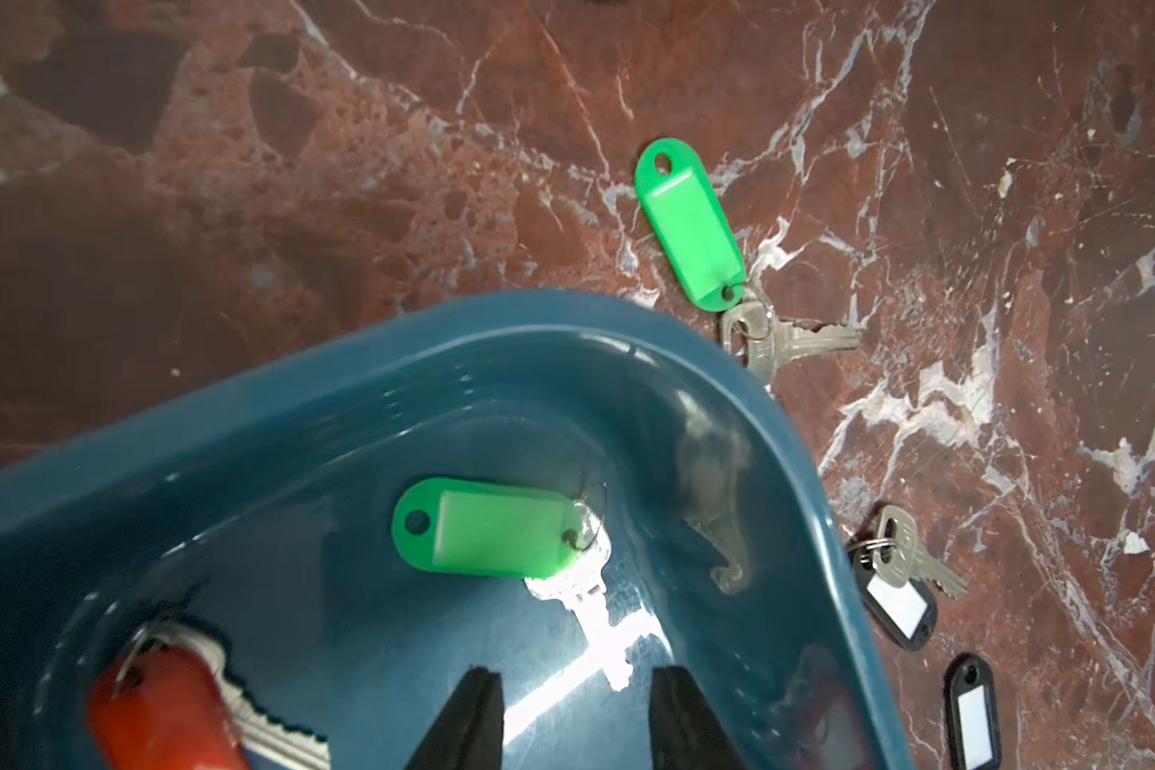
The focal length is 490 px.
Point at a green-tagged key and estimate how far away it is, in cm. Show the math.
Position in the image: (485, 527)
Edge pixels: (392, 520), (593, 538)
Size in pixels = sqrt((593 - 392)^2 + (538 - 520)^2) = 202 px
True size ≈ 5.2 cm
Distance from the camera = focal length * true size / size in pixels = 490 * 5.2 / 202 = 12.6 cm
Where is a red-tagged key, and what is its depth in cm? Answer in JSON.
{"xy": [172, 737], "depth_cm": 10.6}
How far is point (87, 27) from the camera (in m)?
0.103
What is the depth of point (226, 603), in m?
0.112
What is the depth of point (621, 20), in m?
0.136
